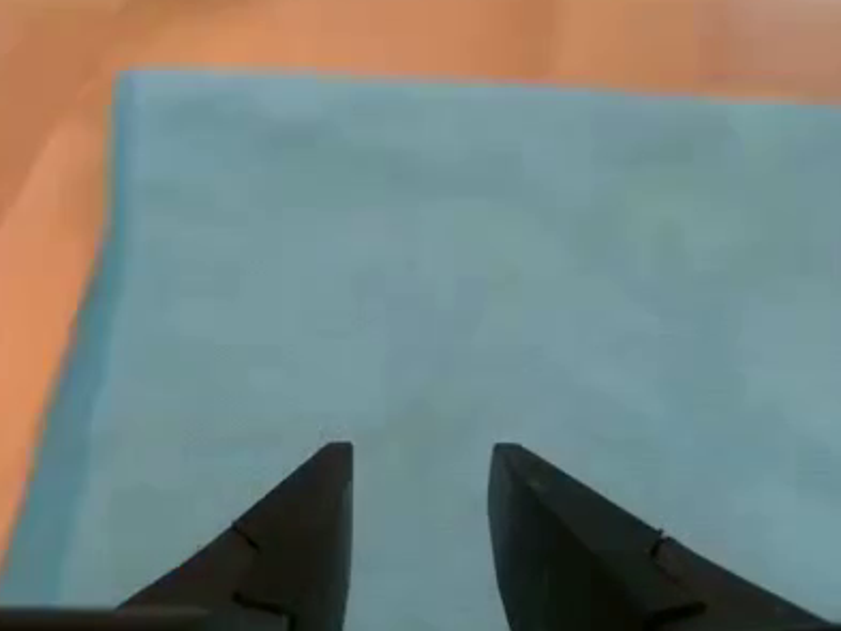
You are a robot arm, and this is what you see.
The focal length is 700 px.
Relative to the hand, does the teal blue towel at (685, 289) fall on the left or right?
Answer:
Right.
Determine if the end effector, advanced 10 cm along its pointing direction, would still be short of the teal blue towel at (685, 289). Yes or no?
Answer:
No.
